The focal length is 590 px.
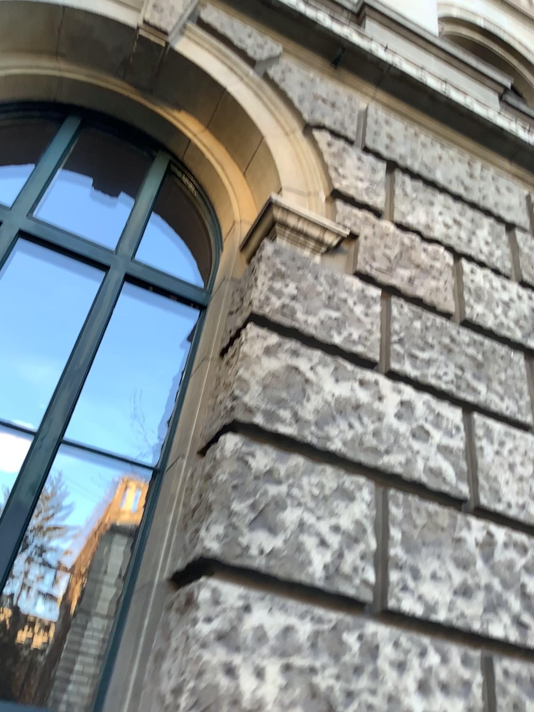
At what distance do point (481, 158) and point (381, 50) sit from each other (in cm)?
98

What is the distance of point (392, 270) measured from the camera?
300 cm

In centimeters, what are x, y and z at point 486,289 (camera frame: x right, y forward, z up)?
(121, 324, 33)

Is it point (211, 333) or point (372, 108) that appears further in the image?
point (372, 108)

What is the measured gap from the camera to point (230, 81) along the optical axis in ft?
11.1

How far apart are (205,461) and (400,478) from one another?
0.79 m

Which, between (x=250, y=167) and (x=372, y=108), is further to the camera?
(x=372, y=108)

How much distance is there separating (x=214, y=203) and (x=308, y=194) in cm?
67

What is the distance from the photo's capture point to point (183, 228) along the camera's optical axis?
4461 millimetres

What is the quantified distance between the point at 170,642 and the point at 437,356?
1.72 meters

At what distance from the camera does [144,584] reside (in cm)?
222

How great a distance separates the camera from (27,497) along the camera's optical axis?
228 cm

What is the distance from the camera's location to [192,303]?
3.23 meters

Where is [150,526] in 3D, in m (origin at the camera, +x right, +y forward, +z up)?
(-0.49, 2.49, -0.74)

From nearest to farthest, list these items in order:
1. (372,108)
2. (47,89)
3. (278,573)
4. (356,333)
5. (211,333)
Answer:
(278,573) < (356,333) < (211,333) < (47,89) < (372,108)

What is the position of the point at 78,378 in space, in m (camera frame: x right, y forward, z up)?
(-0.83, 2.60, -0.13)

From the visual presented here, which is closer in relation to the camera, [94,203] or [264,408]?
[264,408]

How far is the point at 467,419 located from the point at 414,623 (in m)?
0.96

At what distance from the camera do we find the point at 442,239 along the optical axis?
3.32m

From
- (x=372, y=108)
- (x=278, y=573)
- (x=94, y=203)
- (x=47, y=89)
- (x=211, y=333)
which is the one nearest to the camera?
(x=278, y=573)

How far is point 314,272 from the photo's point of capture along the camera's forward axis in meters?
2.72

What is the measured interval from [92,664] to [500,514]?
1708 millimetres

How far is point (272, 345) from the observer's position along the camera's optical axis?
240cm
